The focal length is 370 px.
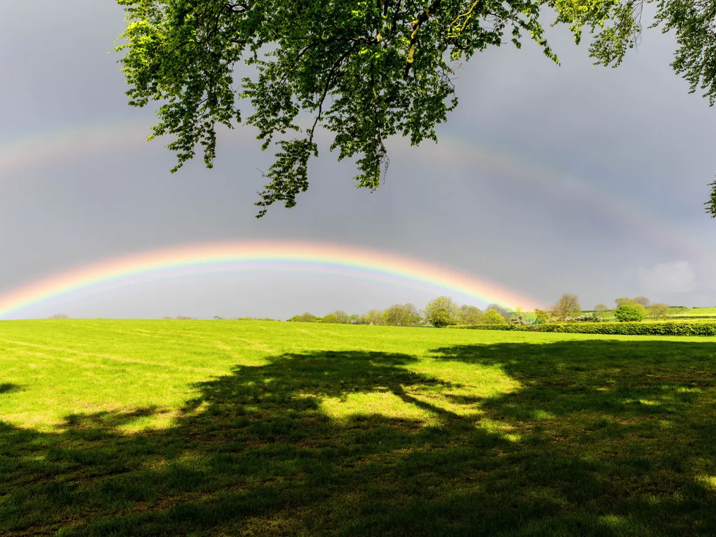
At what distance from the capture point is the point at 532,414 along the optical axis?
1073 centimetres

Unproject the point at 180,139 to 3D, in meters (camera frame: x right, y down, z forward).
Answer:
(-6.33, -4.56, 13.02)

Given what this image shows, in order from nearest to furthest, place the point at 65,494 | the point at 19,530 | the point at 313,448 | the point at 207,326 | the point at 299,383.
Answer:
the point at 19,530 < the point at 65,494 < the point at 313,448 < the point at 299,383 < the point at 207,326

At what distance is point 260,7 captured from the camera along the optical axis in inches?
416

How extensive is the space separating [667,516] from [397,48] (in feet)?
37.6

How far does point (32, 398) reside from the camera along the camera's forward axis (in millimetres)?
12561

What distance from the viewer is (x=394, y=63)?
1044cm

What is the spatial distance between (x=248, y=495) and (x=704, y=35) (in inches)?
1167

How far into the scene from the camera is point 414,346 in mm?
27450

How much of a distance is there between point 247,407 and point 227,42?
38.6ft

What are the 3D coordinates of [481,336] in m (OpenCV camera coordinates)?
(12.44, 6.92, 38.50)

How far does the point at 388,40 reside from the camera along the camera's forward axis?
37.1ft

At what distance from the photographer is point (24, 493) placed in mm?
6304

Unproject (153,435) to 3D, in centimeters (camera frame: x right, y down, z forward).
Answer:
(-517, 423, 924)

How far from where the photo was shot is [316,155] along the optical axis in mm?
14277

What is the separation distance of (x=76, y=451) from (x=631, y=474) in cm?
1116

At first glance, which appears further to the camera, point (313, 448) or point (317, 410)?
point (317, 410)

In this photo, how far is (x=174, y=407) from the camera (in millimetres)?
11655

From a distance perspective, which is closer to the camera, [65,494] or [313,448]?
[65,494]

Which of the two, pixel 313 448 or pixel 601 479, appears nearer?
pixel 601 479

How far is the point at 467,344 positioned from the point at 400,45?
2296 cm

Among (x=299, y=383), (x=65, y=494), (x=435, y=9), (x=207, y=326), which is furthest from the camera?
(x=207, y=326)

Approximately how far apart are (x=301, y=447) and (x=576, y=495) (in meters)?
5.39
